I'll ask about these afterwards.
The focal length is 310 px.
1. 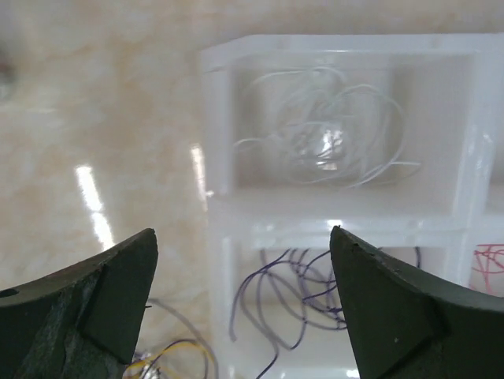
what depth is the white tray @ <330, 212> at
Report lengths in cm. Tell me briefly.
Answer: Somewhere near 20.8cm.
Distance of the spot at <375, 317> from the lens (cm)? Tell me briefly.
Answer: Close to 9.7cm.
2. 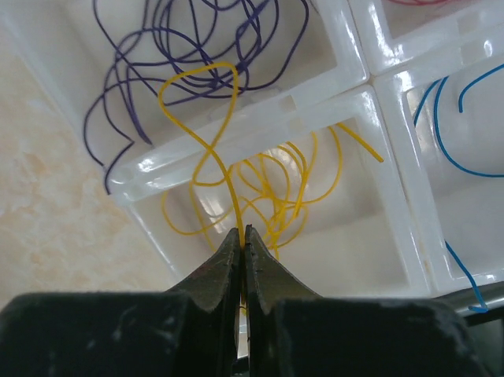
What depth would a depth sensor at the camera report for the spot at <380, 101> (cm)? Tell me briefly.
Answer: About 12.6cm from the camera.
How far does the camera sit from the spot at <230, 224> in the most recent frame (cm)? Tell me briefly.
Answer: About 25.5cm from the camera.
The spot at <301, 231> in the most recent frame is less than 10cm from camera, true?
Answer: No.
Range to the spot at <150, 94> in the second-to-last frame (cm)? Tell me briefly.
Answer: Estimated at 25.8cm.
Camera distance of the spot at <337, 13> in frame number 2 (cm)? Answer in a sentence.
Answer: It's about 11.4cm away.
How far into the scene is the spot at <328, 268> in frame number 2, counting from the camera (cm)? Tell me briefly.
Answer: Maybe 24.0cm.
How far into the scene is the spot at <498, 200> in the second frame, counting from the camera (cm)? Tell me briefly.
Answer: Maybe 21.5cm.
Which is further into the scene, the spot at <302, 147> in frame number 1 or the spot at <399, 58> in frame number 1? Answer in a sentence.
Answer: That's the spot at <302, 147> in frame number 1.
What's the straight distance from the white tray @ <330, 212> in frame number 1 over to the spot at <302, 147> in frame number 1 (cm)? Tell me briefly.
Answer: Close to 7.8cm.
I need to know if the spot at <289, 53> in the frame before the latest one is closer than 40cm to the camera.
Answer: Yes.
